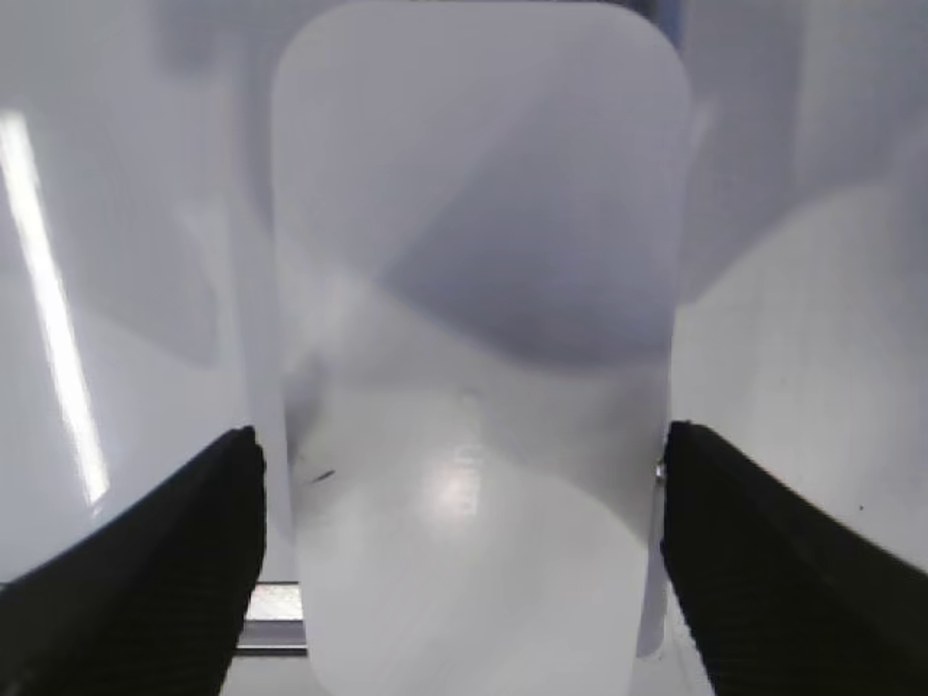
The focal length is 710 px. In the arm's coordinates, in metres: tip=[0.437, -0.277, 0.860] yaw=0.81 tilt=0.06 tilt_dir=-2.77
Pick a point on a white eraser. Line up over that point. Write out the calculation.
White eraser: pixel (480, 363)
Spot straight below the gripper: (460, 470)
Gap right in the picture ≈ 0.003 m
Gap up in the picture ≈ 0.021 m
Picture right, in the arm's axes = (cos(yaw), sin(yaw)) = (cos(0.81), sin(0.81)) = (0.689, 0.724)
Picture up, in the arm's axes = (-sin(yaw), cos(yaw)) = (-0.724, 0.689)
Move = gap right * picture right + gap up * picture up = 0.003 * (0.689, 0.724) + 0.021 * (-0.724, 0.689) = (-0.013, 0.017) m
Goal = tip + move = (0.437, -0.277) + (-0.013, 0.017) = (0.424, -0.260) m
Distance to move = sqrt((-0.013)^2 + 0.017^2) = 0.021 m
Lined up before moving (within 0.02 m)? 0.021 >= 0.02, so no
